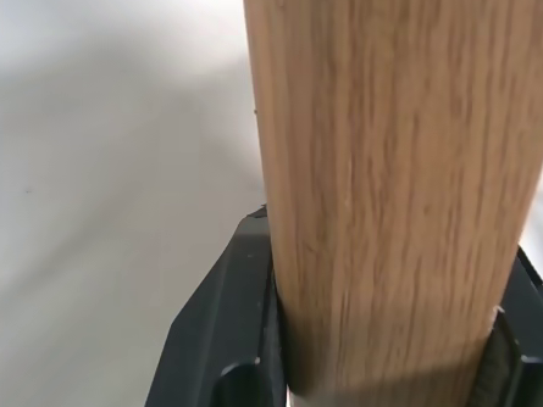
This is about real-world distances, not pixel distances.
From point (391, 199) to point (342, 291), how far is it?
0.043 feet

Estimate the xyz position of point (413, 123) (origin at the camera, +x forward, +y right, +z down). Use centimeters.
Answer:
(4.6, 1.4, -0.8)

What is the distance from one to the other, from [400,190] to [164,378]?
35 mm

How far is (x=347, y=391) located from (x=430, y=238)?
1.05 inches

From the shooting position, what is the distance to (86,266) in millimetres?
149

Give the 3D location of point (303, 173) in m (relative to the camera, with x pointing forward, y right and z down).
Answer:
(0.051, 0.003, -0.003)

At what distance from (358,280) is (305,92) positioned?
0.073 feet

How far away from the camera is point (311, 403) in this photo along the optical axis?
7.1 centimetres

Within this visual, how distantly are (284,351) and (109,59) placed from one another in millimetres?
145

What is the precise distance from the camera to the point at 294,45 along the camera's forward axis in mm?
46

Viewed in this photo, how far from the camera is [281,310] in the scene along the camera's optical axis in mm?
65

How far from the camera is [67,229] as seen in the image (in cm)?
15.0

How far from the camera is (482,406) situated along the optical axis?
0.206 feet

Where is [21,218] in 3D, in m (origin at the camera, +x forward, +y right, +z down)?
(0.143, -0.071, 0.004)

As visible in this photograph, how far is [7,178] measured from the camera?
0.145m

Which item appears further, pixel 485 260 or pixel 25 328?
pixel 25 328

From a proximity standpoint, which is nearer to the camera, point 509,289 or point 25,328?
point 509,289

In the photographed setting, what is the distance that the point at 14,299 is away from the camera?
0.135 metres

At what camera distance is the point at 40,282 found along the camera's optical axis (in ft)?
0.461
